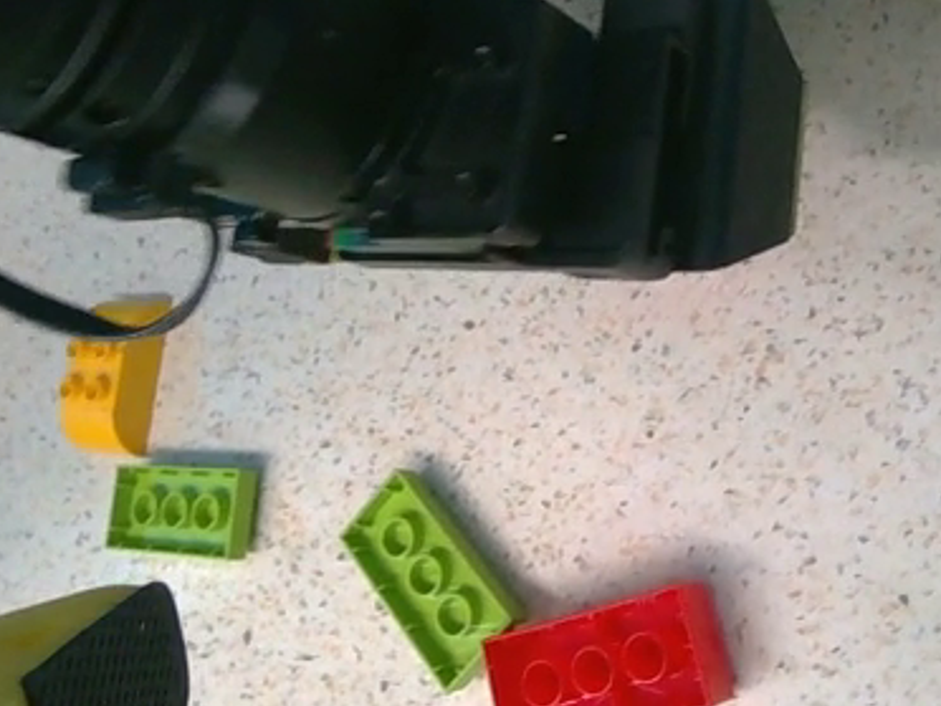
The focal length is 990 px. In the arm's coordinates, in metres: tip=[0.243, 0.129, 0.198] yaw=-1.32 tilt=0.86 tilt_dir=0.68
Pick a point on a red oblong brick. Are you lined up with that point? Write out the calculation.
Red oblong brick: pixel (608, 666)
Going straight down, the gripper lands at: (919, 592)
Error right in the image: about -0.080 m
Error up in the image: about -0.019 m
Image right, in the arm's axes = (cos(yaw), sin(yaw)) = (cos(-1.32), sin(-1.32)) = (0.248, -0.969)
Image up, in the arm's axes = (-sin(yaw), cos(yaw)) = (0.969, 0.248)
Move = error right * image right + error up * image up = -0.080 * (0.248, -0.969) + (-0.019) * (0.969, 0.248) = (-0.038, 0.073) m
Goal = tip + move = (0.243, 0.129) + (-0.038, 0.073) = (0.205, 0.202) m
Length of the move = sqrt((-0.038)^2 + 0.073^2) = 0.082 m
Lined up (within 0.02 m)? 0.082 >= 0.02, so no
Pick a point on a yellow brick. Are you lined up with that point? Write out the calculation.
Yellow brick: pixel (110, 385)
Going straight down, the gripper lands at: (919, 592)
Error right in the image: about -0.291 m
Error up in the image: about 0.076 m
Image right, in the arm's axes = (cos(yaw), sin(yaw)) = (cos(-1.32), sin(-1.32)) = (0.248, -0.969)
Image up, in the arm's axes = (-sin(yaw), cos(yaw)) = (0.969, 0.248)
Move = error right * image right + error up * image up = -0.291 * (0.248, -0.969) + 0.076 * (0.969, 0.248) = (0.001, 0.301) m
Goal = tip + move = (0.243, 0.129) + (0.001, 0.301) = (0.244, 0.430) m
Length of the move = sqrt(0.001^2 + 0.301^2) = 0.301 m
Lined up (within 0.02 m)? 0.301 >= 0.02, so no
